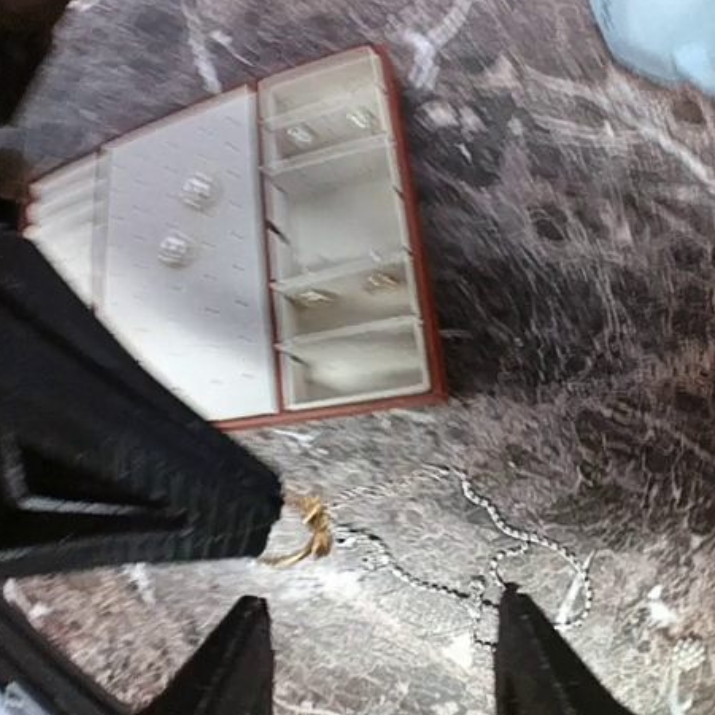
Question: How far in front of the end effector tip, along its axis, is the blue mug (cm)?
Answer: 11.6 centimetres along the approach axis.

Question: wrist view, fingers at the blue mug, up or down?
Answer: Camera frame says up.

Question: What's the horizontal offset of the blue mug from the tool tip in this view (cm)?
Answer: My estimate is 11.0 centimetres to the right.

